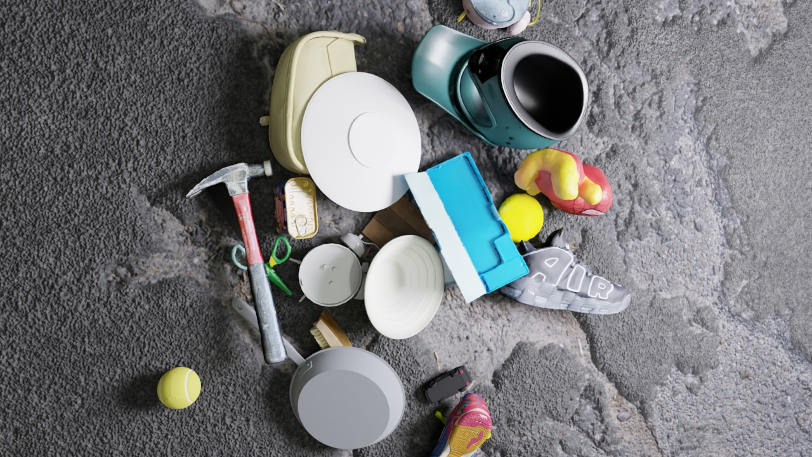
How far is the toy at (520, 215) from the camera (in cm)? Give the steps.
Edge pixels: (511, 195), (534, 237)
True span ~ 9.0 cm
Apparent span = sqrt((534 - 511)**2 + (237 - 195)**2) = 48 px
Focal length ~ 580 px
Distance from the camera = focal length * true span / apparent span = 580 * 9.0 / 48 = 108.8 cm
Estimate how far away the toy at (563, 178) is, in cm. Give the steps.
Edge pixels: (522, 161), (611, 205)
True span ~ 17.9 cm
Apparent span = sqrt((611 - 522)**2 + (205 - 161)**2) = 99 px
Distance from the camera = focal length * true span / apparent span = 580 * 17.9 / 99 = 104.9 cm
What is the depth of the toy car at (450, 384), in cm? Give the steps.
Edge pixels: (424, 394), (470, 374)
True span ~ 9.2 cm
Apparent span = sqrt((470 - 424)**2 + (394 - 374)**2) = 50 px
Distance from the camera = focal length * true span / apparent span = 580 * 9.2 / 50 = 106.7 cm
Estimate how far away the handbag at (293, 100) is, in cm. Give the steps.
Edge pixels: (351, 33), (286, 169)
True span ~ 25.0 cm
Apparent span = sqrt((351 - 286)**2 + (169 - 33)**2) = 151 px
Distance from the camera = focal length * true span / apparent span = 580 * 25.0 / 151 = 96.0 cm
